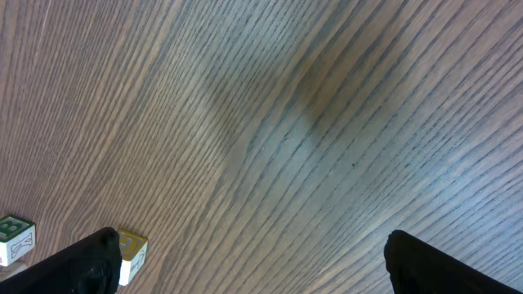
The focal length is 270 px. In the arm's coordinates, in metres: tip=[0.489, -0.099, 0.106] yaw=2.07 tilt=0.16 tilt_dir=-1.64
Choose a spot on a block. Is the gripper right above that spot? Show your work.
Block: pixel (17, 228)
Spot straight below the gripper: (279, 143)
Error right in the picture ≈ -0.255 m
Error up in the picture ≈ -0.098 m
Picture right, in the arm's axes = (cos(yaw), sin(yaw)) = (cos(2.07), sin(2.07)) = (-0.479, 0.878)
Picture up, in the arm's axes = (-sin(yaw), cos(yaw)) = (-0.878, -0.479)
Move = error right × picture right + error up × picture up = -0.255 × (-0.479, 0.878) + (-0.098) × (-0.878, -0.479) = (0.208, -0.177) m
Target = tip + move = (0.489, -0.099) + (0.208, -0.177) = (0.697, -0.276) m
Length of the move = √(0.208² + (-0.177)²) = 0.273 m
Lined up (within 0.02 m)? 0.273 ≥ 0.02, so no
